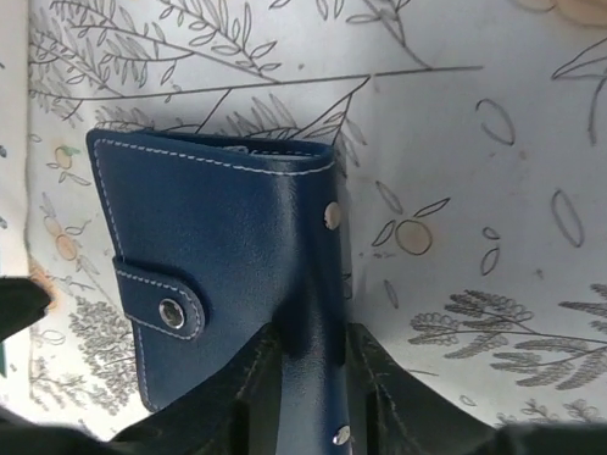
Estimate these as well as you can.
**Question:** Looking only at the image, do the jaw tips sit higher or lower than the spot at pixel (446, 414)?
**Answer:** higher

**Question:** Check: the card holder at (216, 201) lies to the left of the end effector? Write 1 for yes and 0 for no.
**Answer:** 1

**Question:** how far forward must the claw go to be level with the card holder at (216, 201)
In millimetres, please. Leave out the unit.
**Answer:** 17

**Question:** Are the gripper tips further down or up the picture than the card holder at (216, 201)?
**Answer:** down

